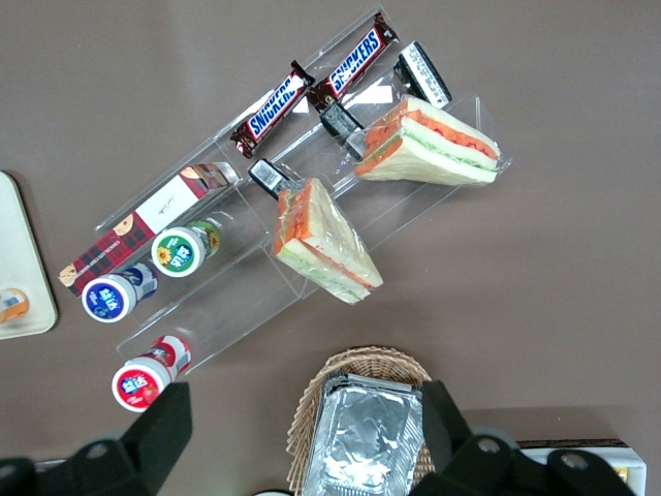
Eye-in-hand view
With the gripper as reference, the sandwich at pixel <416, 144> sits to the right.
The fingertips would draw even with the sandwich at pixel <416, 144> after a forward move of 20.5 centimetres.
